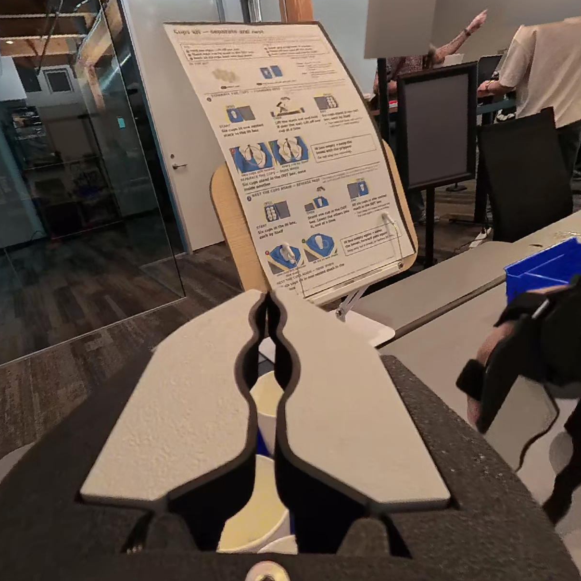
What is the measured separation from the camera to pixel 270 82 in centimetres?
61.7

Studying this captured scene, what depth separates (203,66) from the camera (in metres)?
0.578

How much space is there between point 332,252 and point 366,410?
1.748 ft

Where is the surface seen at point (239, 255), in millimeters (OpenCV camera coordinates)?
(-73, -46, 533)

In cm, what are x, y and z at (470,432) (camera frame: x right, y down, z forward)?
(3.5, 2.8, 7.7)

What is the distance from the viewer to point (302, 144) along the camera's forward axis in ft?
1.987

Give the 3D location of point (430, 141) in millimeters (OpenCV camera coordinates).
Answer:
(397, -423, 1173)

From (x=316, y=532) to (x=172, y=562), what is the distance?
1.28 inches

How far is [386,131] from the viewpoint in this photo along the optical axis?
7.318ft

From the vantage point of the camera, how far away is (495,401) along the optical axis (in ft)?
0.736

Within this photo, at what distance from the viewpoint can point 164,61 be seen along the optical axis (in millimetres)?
3743

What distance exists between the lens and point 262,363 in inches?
26.69

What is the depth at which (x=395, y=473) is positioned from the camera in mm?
67

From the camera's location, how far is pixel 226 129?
55.2 centimetres
